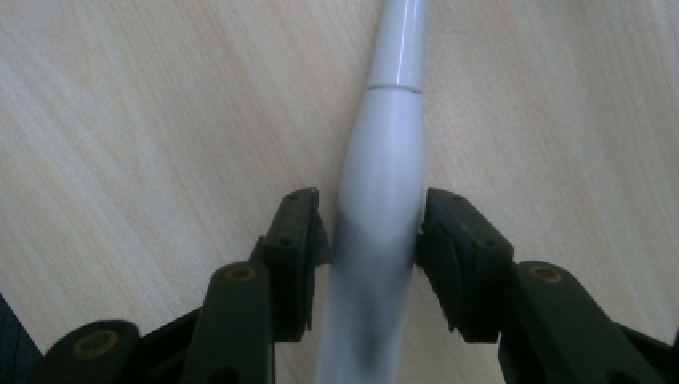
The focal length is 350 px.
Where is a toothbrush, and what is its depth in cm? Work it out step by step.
Location: (380, 186)
Edge pixels: (339, 188), (420, 198)
Span in the image = sqrt((420 - 339)^2 + (198 - 188)^2) = 82 px
Real span: about 2.1 cm
Distance = focal length * real span / span in the image = 350 * 2.1 / 82 = 9.0 cm
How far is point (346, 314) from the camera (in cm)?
9.0
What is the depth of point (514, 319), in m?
0.064
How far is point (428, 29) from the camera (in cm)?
10.9
